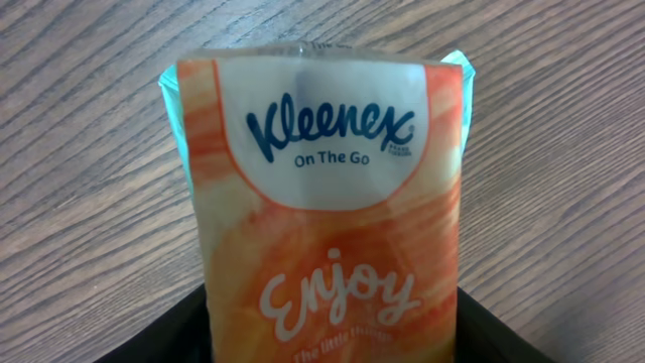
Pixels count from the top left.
Input: If you measured from the camera, would the point at (522,50) or the point at (391,305) be closer?
Output: The point at (391,305).
Input: If you measured from the camera, would the point at (255,264) or the point at (62,255) be closer?
Output: The point at (255,264).
Input: If you measured from the camera, would the point at (422,21) or the point at (279,239) be closer?
Output: The point at (279,239).
